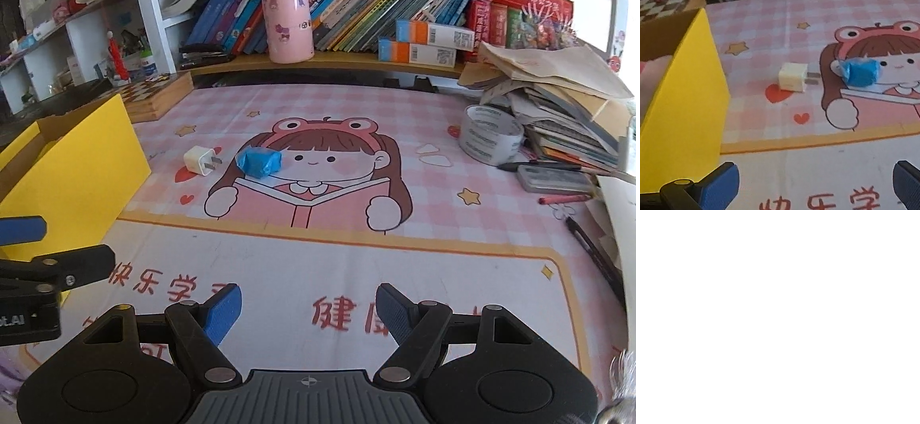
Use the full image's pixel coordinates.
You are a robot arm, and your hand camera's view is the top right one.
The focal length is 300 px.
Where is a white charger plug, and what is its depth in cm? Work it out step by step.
Position in the image: (792, 77)
Edges: (777, 76), (806, 78)
Size in pixels = √((806 - 777)² + (78 - 76)²) = 29 px
True size ≈ 3.2 cm
Distance = focal length · true size / size in pixels = 300 · 3.2 / 29 = 33.1 cm
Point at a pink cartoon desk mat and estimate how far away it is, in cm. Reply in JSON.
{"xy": [896, 137], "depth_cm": 28.4}
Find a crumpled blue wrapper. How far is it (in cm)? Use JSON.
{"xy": [861, 71], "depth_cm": 33.1}
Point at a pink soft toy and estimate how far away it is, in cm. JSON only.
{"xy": [643, 90], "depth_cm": 22.6}
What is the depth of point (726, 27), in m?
0.47
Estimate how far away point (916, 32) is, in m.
0.43
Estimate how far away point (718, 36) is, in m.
0.46
